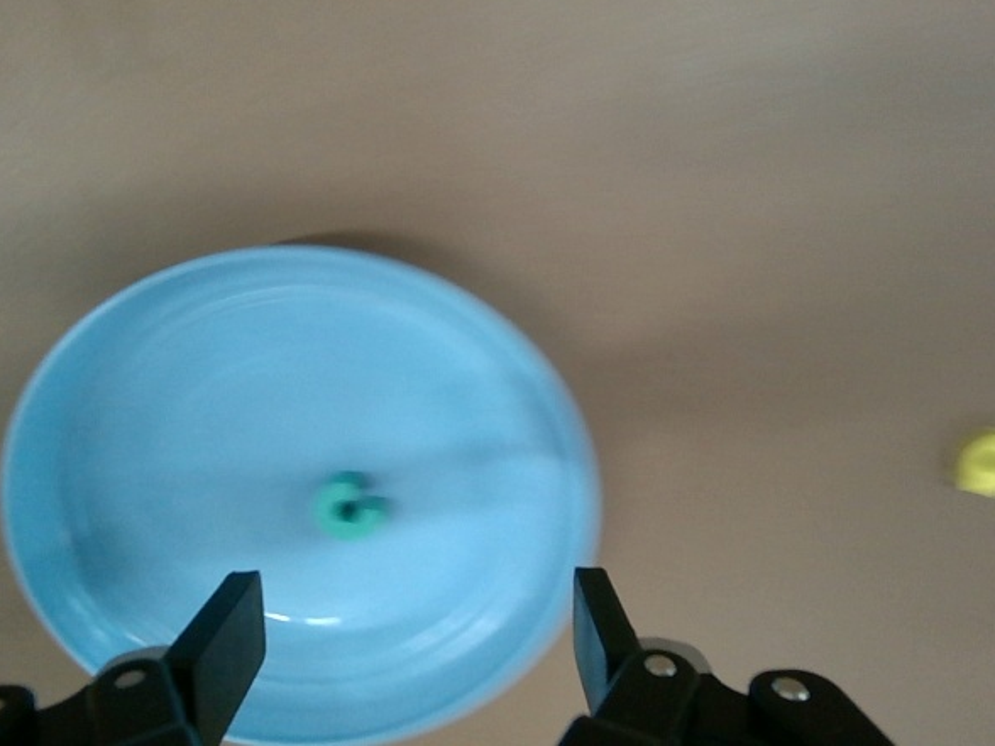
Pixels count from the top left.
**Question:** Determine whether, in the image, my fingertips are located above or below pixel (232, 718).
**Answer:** above

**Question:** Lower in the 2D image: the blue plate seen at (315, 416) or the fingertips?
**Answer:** the fingertips

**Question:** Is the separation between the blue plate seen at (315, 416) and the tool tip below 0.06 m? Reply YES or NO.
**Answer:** NO

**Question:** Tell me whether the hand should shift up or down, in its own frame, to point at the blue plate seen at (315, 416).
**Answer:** up

